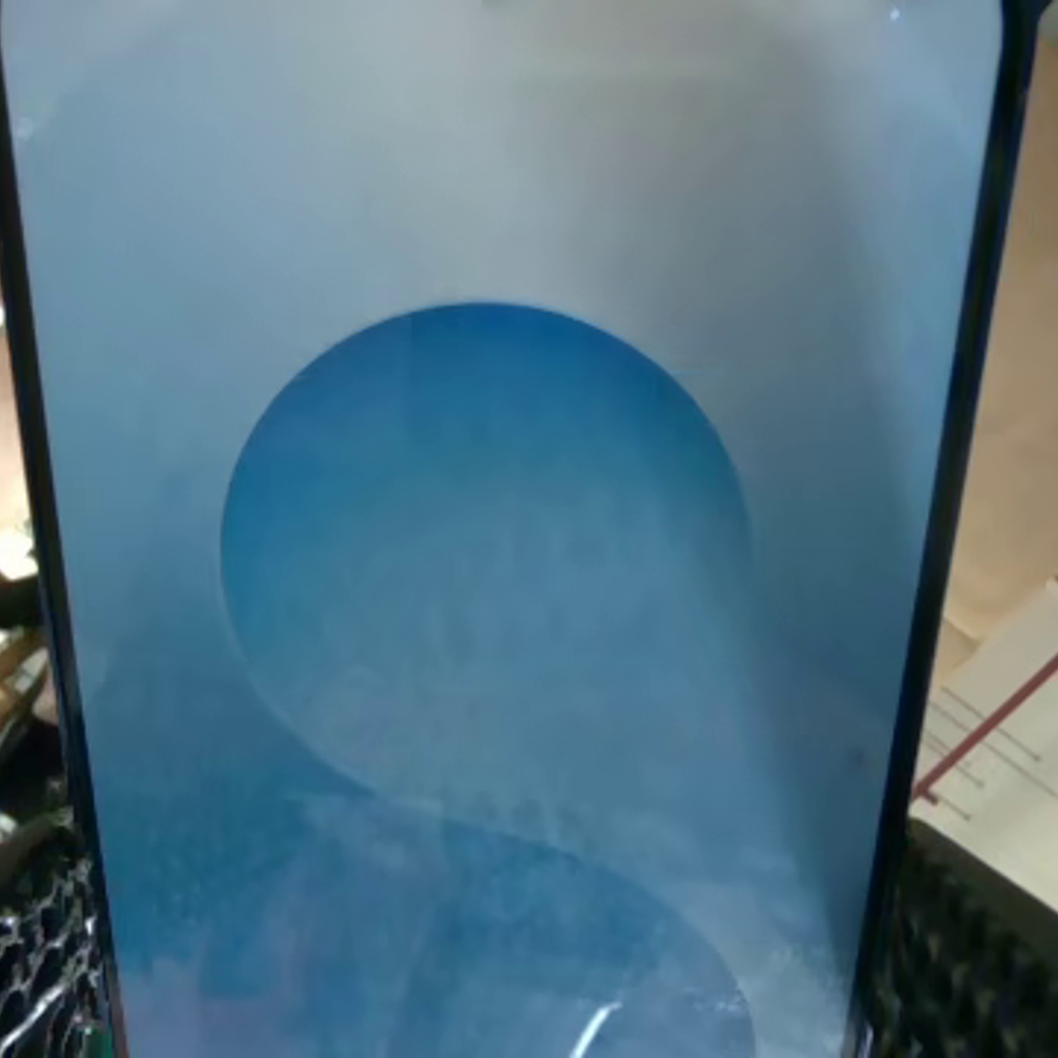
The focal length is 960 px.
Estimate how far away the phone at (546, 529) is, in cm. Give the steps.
Physical size ≈ 7.5 cm
Opposite edges: (39, 529), (950, 529)
Size in the image = 950 − 39 = 911 px
Distance from the camera = focal length × physical size ÷ size in the image = 960 × 7.5 ÷ 911 = 7.9 cm
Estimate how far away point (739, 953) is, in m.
0.090
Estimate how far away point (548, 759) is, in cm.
8.5
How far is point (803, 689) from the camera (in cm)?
8.2
